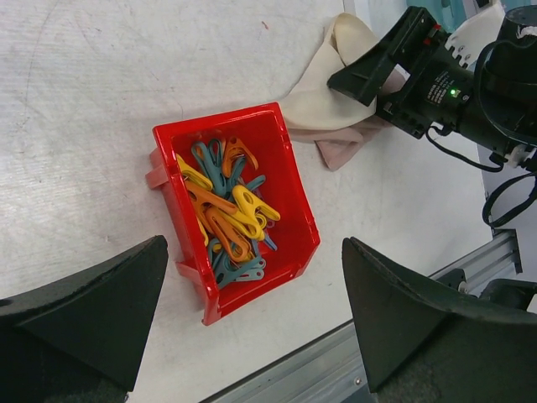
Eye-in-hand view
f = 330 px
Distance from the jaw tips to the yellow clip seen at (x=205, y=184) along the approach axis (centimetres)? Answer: Around 13.5 centimetres.
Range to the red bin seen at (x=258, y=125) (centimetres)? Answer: Around 31.5 centimetres.
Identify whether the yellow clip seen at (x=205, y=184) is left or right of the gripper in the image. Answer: Left.
